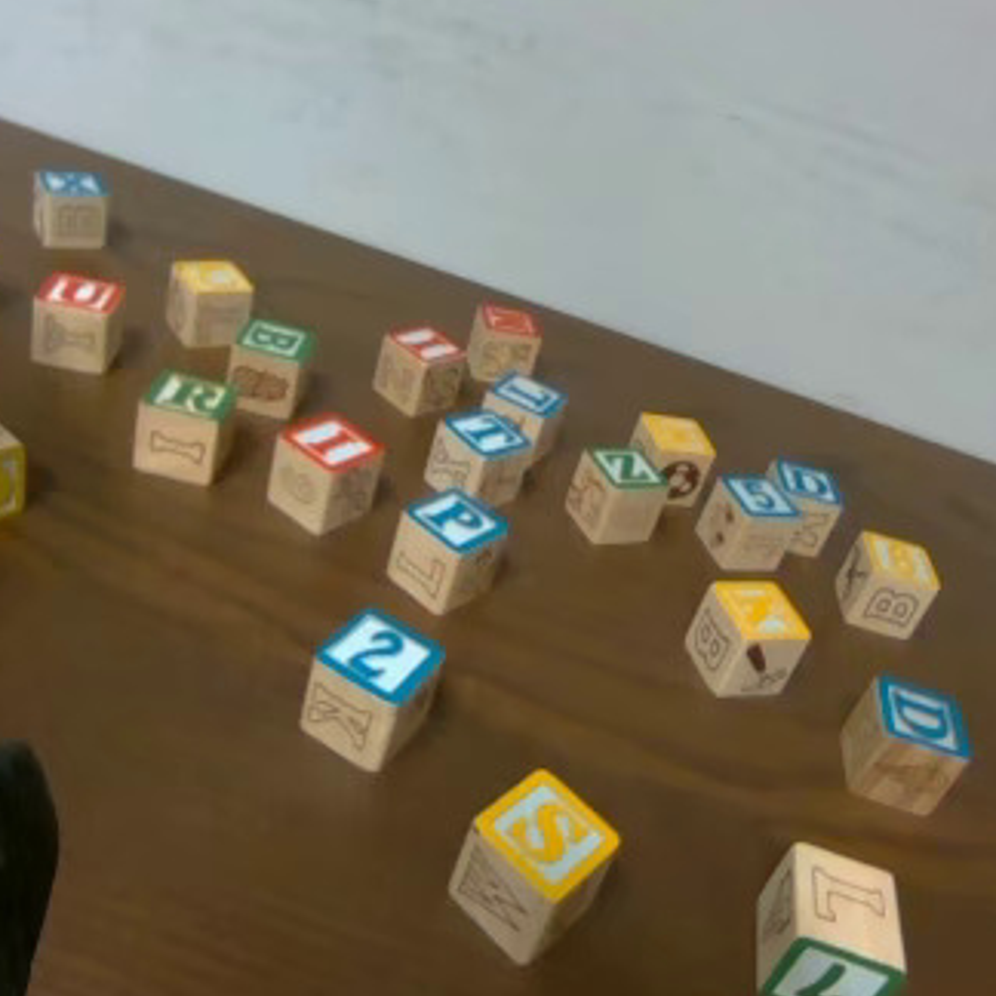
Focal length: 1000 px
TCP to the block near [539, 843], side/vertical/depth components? right 0.1 cm; down 12.5 cm; forward 11.7 cm
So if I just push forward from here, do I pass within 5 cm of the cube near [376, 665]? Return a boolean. false
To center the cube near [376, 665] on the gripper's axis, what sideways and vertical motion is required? left 4.6 cm; down 10.5 cm
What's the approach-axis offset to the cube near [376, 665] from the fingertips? about 16.5 cm
